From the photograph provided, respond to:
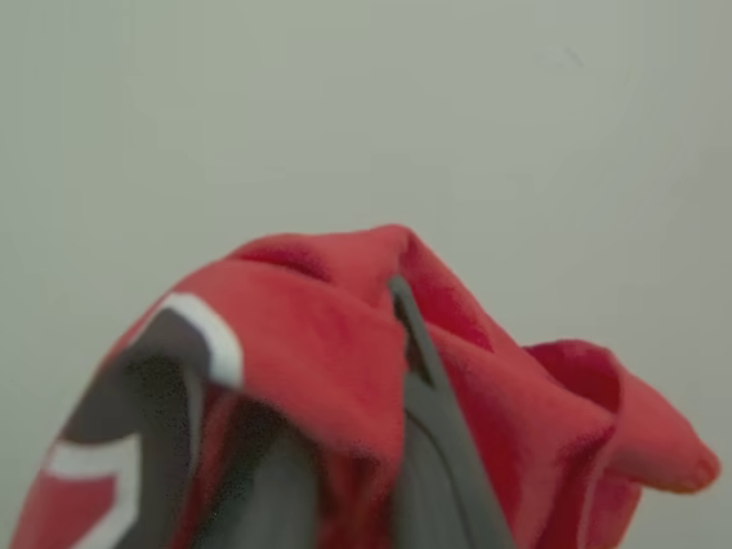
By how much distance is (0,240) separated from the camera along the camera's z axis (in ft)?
1.329

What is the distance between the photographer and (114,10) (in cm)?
39.8

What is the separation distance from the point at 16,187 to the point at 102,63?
0.097 meters

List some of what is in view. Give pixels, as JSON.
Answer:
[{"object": "jersey", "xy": [307, 344]}]

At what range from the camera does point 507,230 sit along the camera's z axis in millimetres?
532

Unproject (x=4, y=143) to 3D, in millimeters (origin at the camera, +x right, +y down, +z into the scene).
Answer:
(-231, -83, 395)

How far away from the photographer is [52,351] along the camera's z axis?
16.83 inches

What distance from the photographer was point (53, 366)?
429mm

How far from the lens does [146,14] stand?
15.96 inches

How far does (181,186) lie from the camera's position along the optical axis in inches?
17.07

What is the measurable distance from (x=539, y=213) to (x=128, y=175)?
1.080ft

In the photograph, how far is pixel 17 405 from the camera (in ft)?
1.406

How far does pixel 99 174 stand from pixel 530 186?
0.337 metres

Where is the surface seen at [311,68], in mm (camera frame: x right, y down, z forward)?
(-43, -154, 466)

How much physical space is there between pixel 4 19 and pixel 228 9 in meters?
0.140
